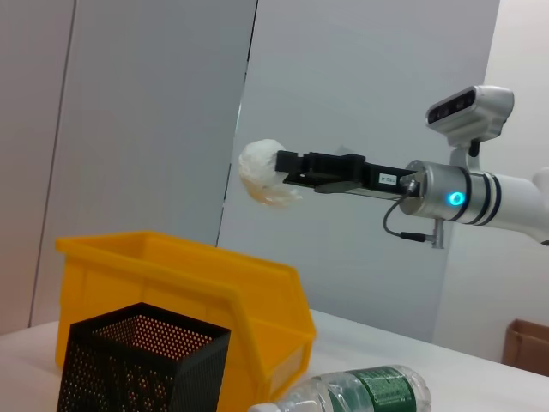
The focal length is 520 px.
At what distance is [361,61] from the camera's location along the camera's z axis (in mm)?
887

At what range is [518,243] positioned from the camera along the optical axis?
2429 millimetres

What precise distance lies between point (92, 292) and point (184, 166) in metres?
0.368

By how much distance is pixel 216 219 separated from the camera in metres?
0.933

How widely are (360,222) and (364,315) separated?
0.161 metres

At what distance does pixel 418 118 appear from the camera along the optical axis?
0.872 meters

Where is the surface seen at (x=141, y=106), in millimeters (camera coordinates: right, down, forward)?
(-164, -132, 677)

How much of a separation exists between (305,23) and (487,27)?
294 mm

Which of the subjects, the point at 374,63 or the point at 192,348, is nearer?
the point at 192,348

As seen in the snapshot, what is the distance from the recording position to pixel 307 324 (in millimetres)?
514

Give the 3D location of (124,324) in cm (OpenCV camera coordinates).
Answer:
(-9.4, 7.6, 34.2)

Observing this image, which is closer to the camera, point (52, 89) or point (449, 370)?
point (52, 89)

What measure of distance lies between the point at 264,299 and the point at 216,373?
204 mm

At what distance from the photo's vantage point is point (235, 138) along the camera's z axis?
93.7cm

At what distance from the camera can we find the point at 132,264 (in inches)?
17.24

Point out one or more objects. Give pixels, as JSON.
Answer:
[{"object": "crumpled white paper ball", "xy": [264, 174]}, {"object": "open yellow plastic bin", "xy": [225, 284]}]

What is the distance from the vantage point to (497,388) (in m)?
0.640
